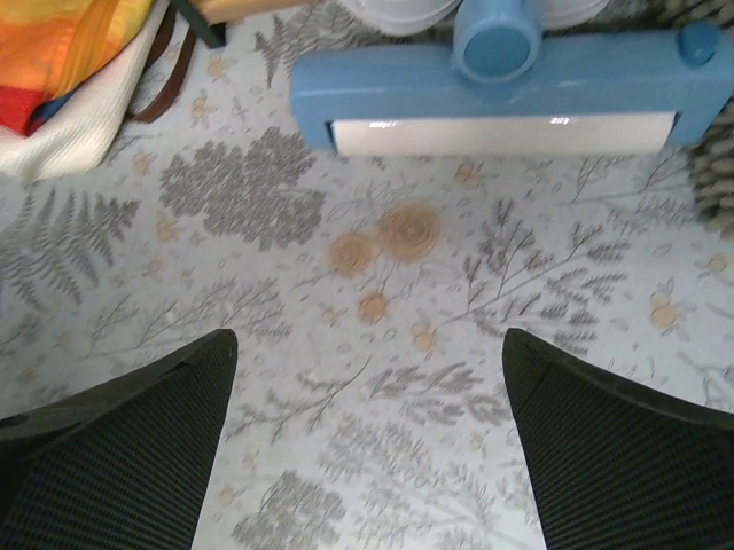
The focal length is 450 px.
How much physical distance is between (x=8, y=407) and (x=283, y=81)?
323 mm

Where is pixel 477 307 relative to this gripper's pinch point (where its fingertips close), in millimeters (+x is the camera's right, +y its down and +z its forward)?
(68, -2, 129)

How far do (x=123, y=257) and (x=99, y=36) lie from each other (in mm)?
155

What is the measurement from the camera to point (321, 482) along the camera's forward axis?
0.279 metres

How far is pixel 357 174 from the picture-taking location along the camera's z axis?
310 mm

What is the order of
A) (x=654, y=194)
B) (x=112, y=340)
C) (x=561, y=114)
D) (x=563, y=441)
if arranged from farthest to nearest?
(x=112, y=340)
(x=654, y=194)
(x=561, y=114)
(x=563, y=441)

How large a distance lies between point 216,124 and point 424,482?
29.5 cm

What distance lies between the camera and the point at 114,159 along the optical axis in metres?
0.354

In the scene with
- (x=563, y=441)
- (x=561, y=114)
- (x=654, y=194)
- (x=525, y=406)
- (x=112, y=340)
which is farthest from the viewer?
(x=112, y=340)

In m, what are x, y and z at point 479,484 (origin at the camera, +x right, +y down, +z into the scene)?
(0.066, 0.119, 0.261)

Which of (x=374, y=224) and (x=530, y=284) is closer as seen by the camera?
(x=530, y=284)

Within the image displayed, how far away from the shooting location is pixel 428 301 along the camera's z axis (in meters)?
0.285

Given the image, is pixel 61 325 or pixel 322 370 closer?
pixel 322 370

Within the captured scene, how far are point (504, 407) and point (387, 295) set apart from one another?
0.325 ft

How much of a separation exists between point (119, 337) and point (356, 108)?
0.235 m

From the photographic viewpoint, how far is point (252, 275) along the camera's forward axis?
1.028 ft

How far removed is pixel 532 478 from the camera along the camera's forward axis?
0.122 metres

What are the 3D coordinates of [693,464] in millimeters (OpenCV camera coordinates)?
(45, 25, 61)

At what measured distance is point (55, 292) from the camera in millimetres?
341

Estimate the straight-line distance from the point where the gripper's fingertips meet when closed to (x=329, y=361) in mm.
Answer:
148

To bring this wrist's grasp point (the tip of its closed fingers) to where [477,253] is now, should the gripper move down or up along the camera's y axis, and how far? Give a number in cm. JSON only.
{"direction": "up", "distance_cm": 3.6}

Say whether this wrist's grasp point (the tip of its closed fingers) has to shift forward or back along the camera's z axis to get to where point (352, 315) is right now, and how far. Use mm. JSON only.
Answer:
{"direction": "forward", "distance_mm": 144}

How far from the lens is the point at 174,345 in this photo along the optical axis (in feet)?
1.035

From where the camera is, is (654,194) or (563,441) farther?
(654,194)

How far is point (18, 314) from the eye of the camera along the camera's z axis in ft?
1.133

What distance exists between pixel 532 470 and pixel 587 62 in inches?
7.75

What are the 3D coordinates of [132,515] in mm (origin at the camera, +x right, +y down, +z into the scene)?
(-45, 45, 85)
